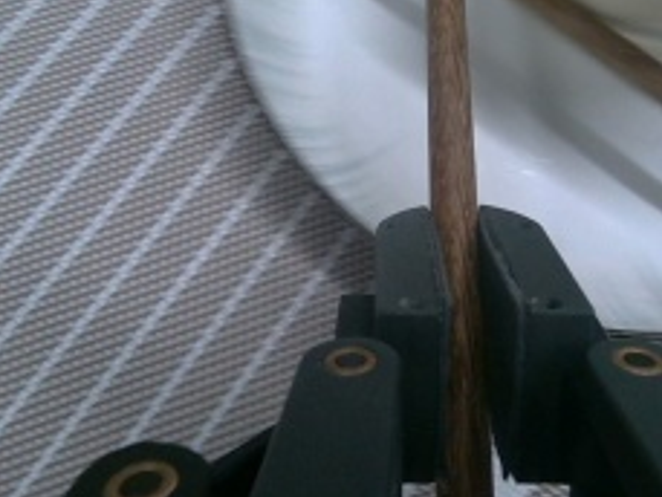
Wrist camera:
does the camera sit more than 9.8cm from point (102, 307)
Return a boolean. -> True
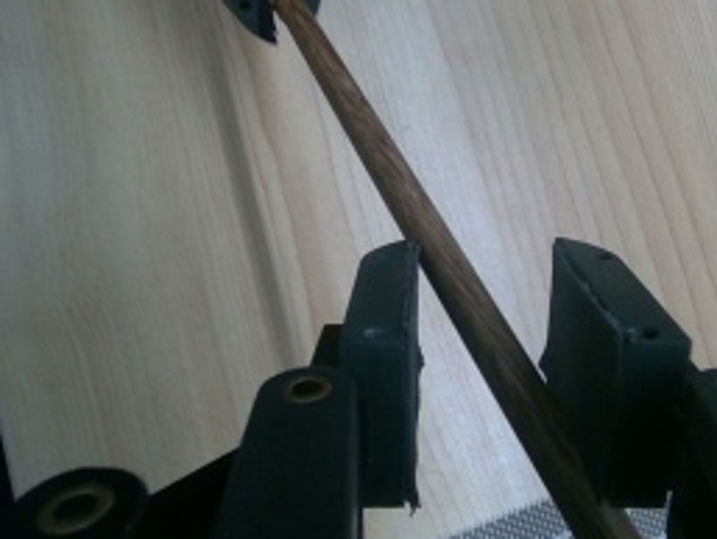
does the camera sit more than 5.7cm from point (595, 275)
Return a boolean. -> True
